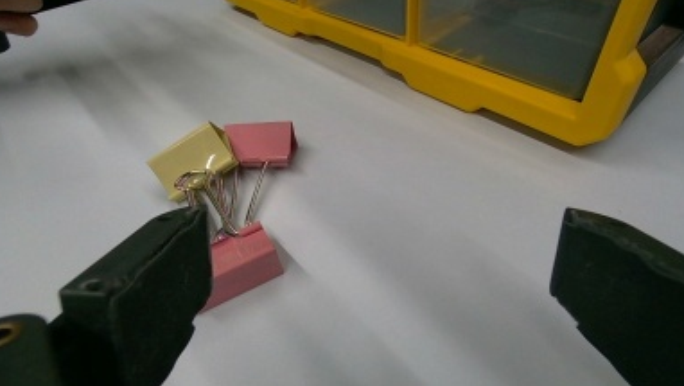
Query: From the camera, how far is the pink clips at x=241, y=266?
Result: 164mm
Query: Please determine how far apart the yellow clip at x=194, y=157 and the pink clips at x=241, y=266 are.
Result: 79mm
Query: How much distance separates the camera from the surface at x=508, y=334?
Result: 149mm
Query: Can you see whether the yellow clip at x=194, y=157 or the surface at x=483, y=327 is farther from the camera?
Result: The yellow clip at x=194, y=157
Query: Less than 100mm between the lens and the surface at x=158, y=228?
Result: Yes
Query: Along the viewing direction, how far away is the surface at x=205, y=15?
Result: 420mm
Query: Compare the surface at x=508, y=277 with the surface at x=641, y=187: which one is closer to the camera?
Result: The surface at x=508, y=277
